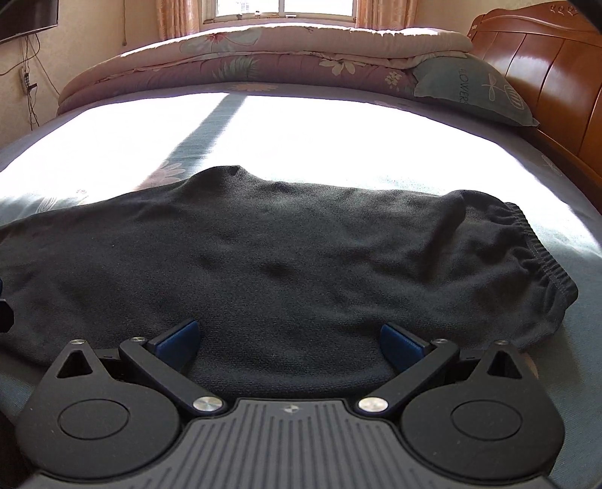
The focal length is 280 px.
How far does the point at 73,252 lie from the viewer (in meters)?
0.181

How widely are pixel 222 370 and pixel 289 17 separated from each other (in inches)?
102.67

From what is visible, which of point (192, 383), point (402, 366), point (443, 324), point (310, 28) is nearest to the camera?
point (192, 383)

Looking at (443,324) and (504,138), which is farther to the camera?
(504,138)

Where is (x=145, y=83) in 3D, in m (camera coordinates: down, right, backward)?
(-0.689, -0.577, -0.831)

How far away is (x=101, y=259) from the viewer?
17.9cm

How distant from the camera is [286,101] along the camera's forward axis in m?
0.558

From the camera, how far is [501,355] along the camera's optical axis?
0.068 m

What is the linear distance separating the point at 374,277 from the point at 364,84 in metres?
0.816

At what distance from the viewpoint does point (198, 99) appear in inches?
23.03

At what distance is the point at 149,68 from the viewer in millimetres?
820

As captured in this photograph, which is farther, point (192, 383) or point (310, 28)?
point (310, 28)

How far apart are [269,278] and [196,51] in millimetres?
1015

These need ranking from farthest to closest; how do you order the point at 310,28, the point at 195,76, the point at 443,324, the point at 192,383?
the point at 195,76 → the point at 310,28 → the point at 443,324 → the point at 192,383

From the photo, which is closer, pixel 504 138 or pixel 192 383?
pixel 192 383

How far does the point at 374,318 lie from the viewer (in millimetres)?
155

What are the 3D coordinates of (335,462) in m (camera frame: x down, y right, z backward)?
(0.036, 0.008, -0.040)

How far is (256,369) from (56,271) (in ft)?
0.596

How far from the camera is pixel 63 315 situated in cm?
14.3

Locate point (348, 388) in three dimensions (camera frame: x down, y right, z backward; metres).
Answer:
(0.061, 0.027, -0.122)

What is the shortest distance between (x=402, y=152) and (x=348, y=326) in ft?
1.008

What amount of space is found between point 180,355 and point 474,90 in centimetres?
91.5

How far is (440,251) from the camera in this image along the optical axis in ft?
0.647
